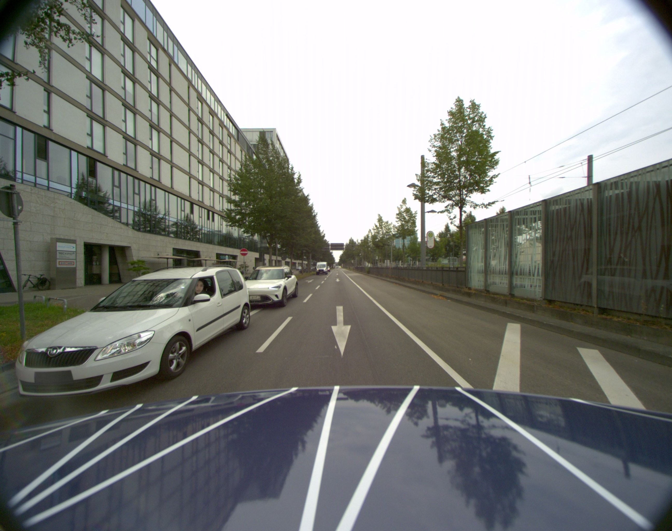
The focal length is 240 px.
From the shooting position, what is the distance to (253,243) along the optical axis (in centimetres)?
5373

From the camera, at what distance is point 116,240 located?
2014 cm

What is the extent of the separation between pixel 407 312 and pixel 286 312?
4.40 m

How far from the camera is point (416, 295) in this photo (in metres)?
12.4

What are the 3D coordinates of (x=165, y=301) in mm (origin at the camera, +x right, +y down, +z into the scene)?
(-3909, 756, 5352)

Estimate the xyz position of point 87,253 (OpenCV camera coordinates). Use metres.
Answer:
(-20.55, -1.18, 19.40)

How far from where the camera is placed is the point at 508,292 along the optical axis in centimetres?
751

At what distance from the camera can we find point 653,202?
4.06 m

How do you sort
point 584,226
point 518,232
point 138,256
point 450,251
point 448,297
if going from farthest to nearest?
1. point 450,251
2. point 138,256
3. point 448,297
4. point 518,232
5. point 584,226

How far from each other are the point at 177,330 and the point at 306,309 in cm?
579

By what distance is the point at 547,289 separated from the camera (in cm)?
595

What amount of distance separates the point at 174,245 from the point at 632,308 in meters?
33.6

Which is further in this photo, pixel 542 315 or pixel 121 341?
pixel 542 315

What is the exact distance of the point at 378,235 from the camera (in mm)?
30411

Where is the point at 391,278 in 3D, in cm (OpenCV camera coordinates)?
(523, 99, 2270)

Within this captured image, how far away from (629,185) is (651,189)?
41.8 inches

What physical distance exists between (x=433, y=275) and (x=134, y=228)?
2667 cm

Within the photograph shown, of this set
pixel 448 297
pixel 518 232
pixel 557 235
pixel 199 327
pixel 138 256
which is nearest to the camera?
pixel 199 327

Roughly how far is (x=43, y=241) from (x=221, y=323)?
19.8 meters

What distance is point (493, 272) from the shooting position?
8168 millimetres

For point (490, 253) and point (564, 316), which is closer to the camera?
point (564, 316)

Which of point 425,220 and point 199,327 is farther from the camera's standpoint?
point 425,220

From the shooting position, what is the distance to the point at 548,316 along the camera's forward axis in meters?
5.75
